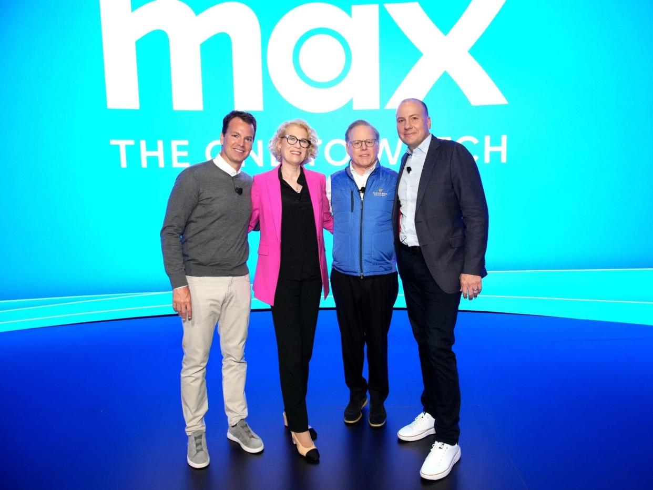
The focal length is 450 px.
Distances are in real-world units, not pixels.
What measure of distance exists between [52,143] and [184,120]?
1413mm

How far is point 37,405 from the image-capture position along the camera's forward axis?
108 inches

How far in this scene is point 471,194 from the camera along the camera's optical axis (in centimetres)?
195

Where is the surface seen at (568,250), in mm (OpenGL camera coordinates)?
(2761, -63, -5090)

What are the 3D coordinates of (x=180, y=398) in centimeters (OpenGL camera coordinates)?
(-92, -97, -280)

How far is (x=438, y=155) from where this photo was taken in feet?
6.66

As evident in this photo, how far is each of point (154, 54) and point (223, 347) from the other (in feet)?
12.8

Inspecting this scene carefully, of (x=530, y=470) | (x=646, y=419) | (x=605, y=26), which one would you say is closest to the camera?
(x=530, y=470)

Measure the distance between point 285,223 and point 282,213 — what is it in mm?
48

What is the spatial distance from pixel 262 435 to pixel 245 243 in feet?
3.28

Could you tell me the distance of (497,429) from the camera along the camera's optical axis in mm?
2318

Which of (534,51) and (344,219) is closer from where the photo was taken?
(344,219)

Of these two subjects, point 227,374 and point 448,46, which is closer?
point 227,374

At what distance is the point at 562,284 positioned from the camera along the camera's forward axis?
495cm

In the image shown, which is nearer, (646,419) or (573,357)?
(646,419)

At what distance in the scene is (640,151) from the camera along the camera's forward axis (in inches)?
191

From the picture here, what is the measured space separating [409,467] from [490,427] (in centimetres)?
58

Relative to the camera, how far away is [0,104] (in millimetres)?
4680

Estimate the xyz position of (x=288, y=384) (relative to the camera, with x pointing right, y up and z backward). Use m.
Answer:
(-0.18, -0.66, -2.11)

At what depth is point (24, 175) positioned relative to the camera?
4.79 metres

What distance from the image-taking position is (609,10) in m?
4.74

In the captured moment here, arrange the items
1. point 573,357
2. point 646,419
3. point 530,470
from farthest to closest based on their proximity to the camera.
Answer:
point 573,357 → point 646,419 → point 530,470

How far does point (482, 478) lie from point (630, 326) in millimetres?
2995
